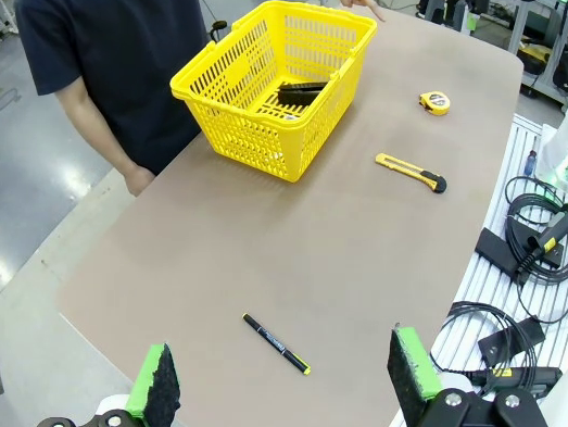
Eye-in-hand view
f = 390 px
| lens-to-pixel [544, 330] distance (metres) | 0.666 |
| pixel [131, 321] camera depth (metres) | 0.598 |
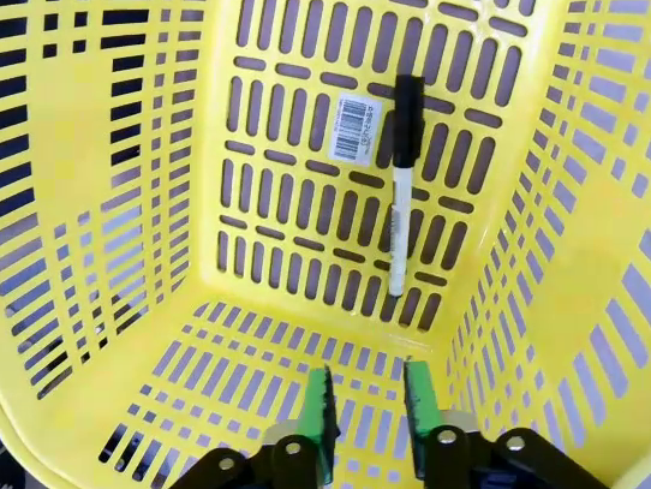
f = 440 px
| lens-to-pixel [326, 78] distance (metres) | 0.236 |
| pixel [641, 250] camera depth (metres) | 0.104 |
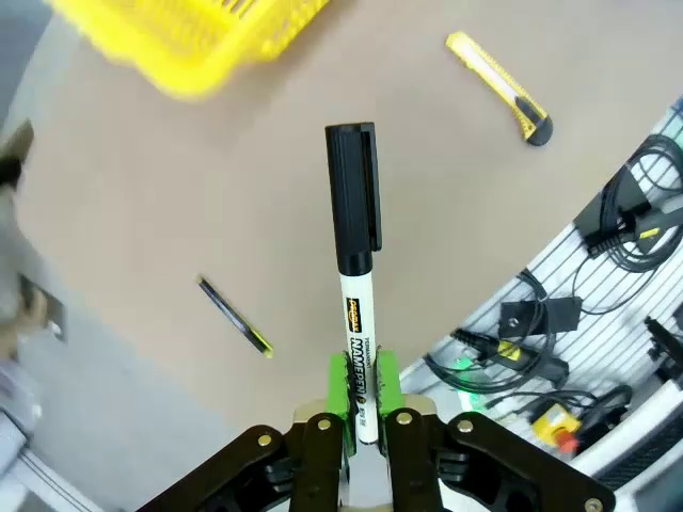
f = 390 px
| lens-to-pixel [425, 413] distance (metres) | 0.111 |
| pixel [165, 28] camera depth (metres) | 0.227 |
